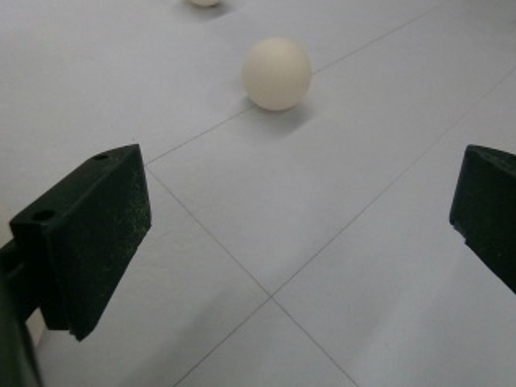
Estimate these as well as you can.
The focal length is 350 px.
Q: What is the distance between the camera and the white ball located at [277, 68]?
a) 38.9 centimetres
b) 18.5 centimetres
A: b
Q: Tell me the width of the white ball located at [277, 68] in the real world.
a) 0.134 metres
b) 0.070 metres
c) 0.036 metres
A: c
